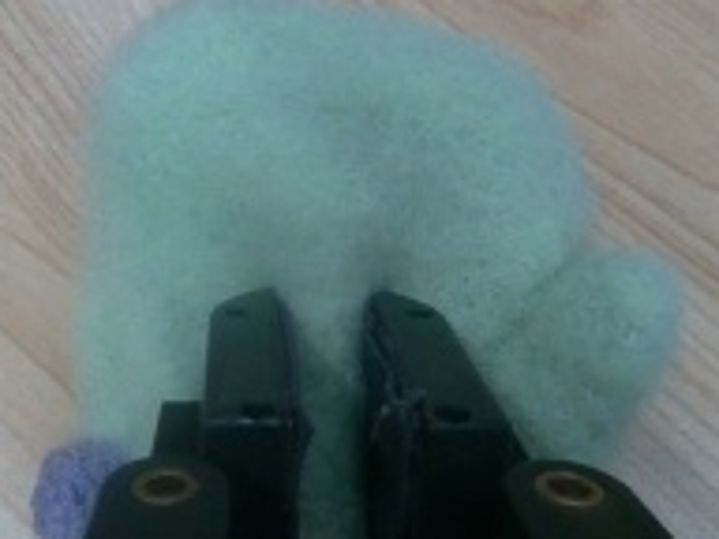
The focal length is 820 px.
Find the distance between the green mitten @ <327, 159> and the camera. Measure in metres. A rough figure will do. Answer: 0.10 m
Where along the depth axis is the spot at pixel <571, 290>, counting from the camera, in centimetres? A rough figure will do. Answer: 10 cm
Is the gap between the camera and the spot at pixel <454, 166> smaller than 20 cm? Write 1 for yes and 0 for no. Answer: 1
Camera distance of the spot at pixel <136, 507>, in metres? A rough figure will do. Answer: 0.06 m
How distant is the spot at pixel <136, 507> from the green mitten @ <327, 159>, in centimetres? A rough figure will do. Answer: 5 cm
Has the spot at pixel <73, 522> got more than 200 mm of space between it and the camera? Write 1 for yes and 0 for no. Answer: 0
